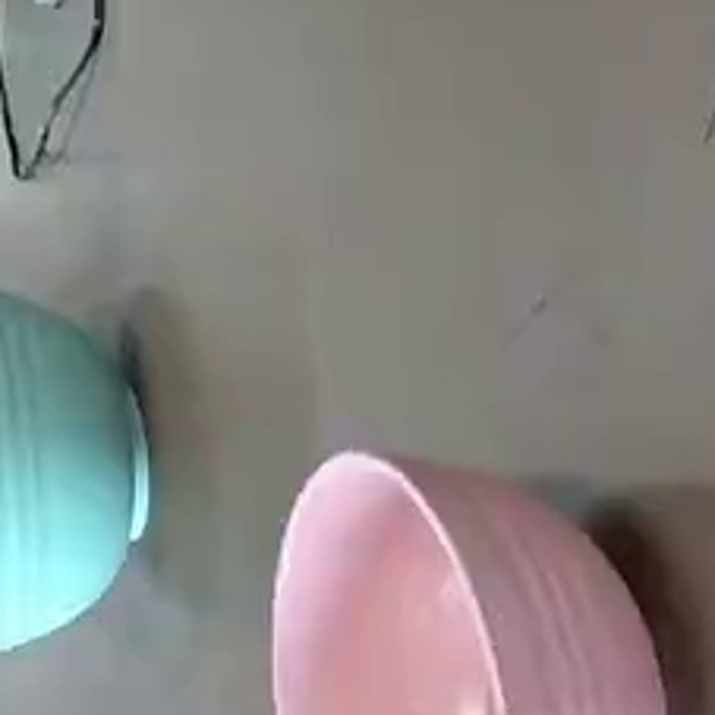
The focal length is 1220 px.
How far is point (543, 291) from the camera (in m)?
0.291
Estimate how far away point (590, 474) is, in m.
0.279
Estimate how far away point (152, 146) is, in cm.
58.2
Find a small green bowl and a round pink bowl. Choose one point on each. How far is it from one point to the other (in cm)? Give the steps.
Small green bowl: pixel (33, 442), depth ≈ 56.3 cm
Round pink bowl: pixel (401, 634), depth ≈ 30.5 cm
Offset in the image plane ≈ 20.4 cm
Depth offset = 56.3 - 30.5 = 25.8 cm
Total distance = √(offset in the image plane² + depth offset²) = √(20.4² + 25.8²) = 32.9 cm
